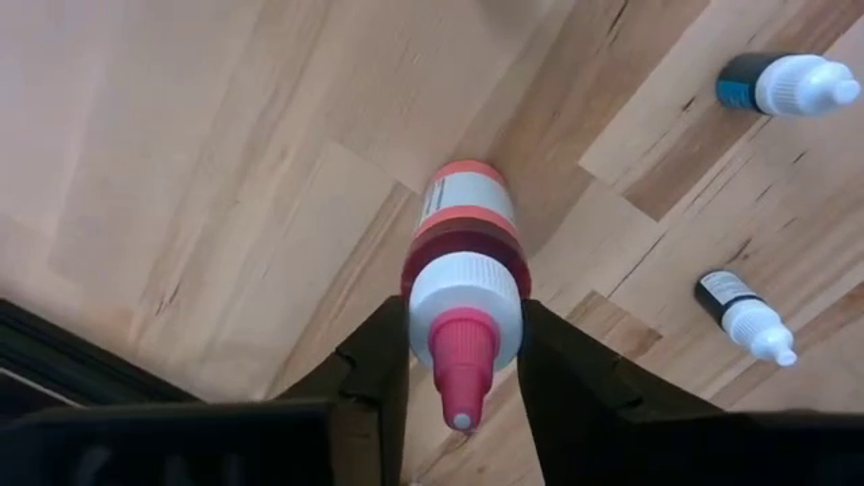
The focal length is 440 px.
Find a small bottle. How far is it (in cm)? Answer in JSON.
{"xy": [748, 319], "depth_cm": 15.9}
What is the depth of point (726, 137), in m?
0.16
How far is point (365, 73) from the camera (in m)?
0.16
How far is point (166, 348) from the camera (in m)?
0.22
